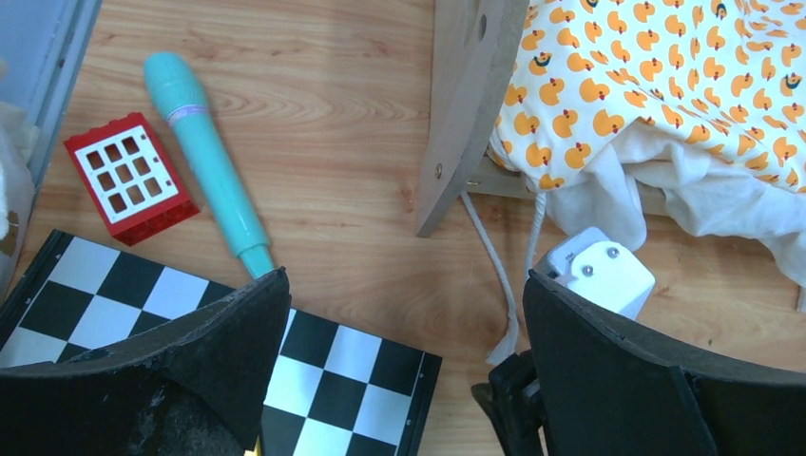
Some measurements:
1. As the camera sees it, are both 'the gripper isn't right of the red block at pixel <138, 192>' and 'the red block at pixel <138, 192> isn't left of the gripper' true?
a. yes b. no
b. no
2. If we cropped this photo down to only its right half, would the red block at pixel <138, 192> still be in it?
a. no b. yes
a. no
